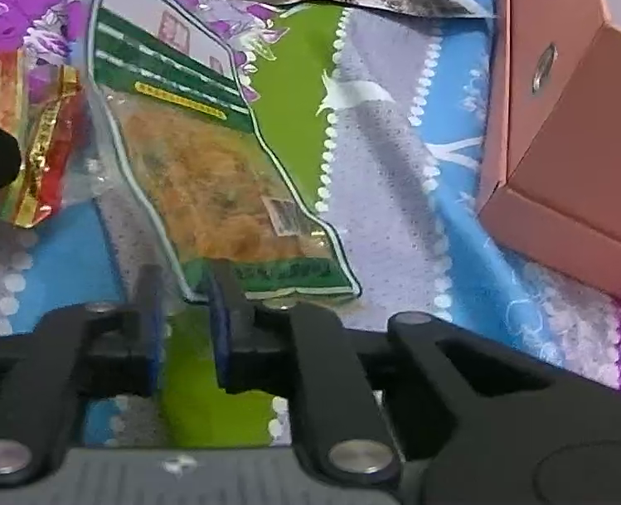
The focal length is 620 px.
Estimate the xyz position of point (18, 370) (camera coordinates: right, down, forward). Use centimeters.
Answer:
(-3.7, 1.7, 7.4)

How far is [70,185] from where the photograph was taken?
22.8 cm

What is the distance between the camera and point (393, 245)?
267 millimetres

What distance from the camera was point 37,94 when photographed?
0.771ft

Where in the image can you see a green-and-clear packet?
[206, 133]

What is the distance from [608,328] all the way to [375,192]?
133 millimetres

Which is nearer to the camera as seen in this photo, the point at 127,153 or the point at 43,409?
the point at 43,409

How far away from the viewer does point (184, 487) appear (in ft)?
0.186

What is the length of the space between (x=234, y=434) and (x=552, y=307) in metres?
0.152

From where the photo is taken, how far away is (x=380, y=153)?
0.298 metres

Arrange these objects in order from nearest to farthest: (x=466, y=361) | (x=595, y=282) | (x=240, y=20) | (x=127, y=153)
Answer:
(x=466, y=361) → (x=127, y=153) → (x=595, y=282) → (x=240, y=20)

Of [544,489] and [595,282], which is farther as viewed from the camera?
[595,282]

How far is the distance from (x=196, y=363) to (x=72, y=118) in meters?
0.114

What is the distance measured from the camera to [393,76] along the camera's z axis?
34.3cm

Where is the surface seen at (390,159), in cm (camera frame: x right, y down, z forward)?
(3.9, -4.4, 29.5)

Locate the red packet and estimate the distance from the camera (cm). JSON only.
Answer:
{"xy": [41, 125], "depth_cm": 22.4}

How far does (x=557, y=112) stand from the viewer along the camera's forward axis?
23.1 centimetres

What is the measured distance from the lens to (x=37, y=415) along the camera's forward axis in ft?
0.212

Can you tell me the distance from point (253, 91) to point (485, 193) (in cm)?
12.5
